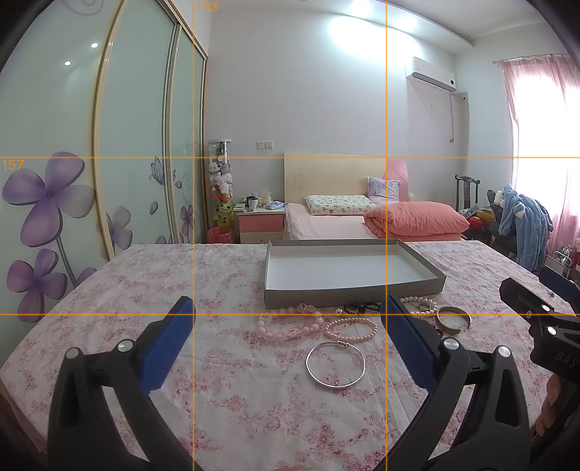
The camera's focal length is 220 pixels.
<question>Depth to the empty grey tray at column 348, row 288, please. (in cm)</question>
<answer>31.5 centimeters</answer>
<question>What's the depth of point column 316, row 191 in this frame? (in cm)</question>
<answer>234.4 centimeters</answer>
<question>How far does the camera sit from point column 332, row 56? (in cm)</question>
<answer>192.1 centimeters</answer>
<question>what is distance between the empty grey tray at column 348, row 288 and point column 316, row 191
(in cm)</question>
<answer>211.5 centimeters</answer>
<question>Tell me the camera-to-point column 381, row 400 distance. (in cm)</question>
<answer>16.6 centimeters</answer>
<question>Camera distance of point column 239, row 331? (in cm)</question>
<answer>27.3 centimeters</answer>
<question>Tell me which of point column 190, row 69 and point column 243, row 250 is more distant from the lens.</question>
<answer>Point column 190, row 69</answer>
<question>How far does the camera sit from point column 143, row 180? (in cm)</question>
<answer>112.3 centimeters</answer>
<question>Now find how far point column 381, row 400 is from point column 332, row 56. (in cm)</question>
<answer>287.9 centimeters</answer>
